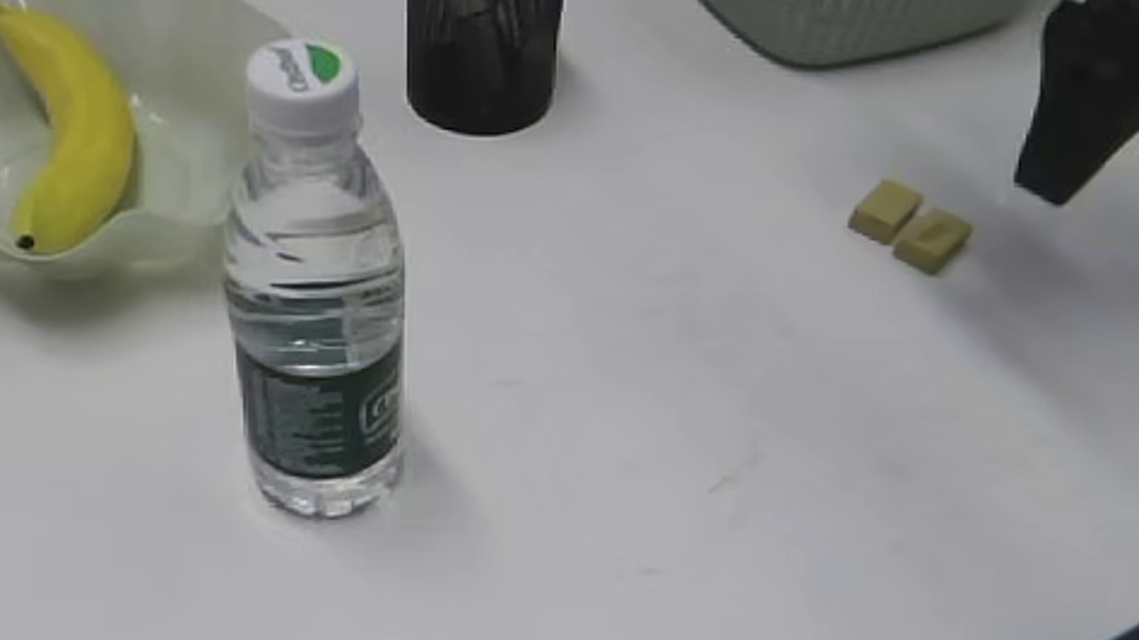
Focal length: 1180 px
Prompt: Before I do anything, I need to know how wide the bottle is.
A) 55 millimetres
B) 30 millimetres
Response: A)

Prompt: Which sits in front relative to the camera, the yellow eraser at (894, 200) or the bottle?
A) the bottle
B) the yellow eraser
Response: A)

